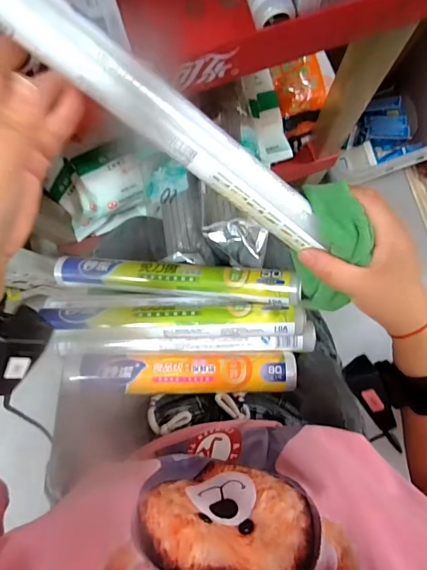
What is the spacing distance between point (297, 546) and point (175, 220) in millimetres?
391

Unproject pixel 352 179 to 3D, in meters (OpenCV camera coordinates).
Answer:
(0.366, -0.277, 1.040)

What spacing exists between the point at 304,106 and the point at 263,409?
1.644 feet

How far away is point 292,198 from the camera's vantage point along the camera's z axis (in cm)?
30.8

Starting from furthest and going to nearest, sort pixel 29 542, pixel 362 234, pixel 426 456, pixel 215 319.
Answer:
1. pixel 215 319
2. pixel 426 456
3. pixel 362 234
4. pixel 29 542

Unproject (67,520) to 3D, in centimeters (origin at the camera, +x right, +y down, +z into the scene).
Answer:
(-8.1, 13.3, 23.8)

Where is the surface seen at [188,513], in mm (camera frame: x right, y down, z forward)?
(-14, 130, 234)

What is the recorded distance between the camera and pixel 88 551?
8.64 inches

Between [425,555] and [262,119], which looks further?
[262,119]

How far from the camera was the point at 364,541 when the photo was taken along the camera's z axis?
0.20 m

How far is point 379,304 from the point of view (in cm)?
32.1

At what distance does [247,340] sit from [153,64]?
30.2 cm

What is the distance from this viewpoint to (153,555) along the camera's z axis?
218mm

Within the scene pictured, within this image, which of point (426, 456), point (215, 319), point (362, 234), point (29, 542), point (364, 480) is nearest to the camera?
point (29, 542)

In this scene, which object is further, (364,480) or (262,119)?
(262,119)

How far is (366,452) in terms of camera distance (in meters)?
0.30

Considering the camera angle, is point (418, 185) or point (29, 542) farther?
point (418, 185)

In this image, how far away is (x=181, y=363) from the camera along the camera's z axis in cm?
45.4

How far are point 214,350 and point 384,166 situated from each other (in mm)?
777

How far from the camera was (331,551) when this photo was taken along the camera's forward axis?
212mm

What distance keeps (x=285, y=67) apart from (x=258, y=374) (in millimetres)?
502

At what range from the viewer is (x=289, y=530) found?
22.9cm

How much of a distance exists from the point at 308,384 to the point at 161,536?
300mm
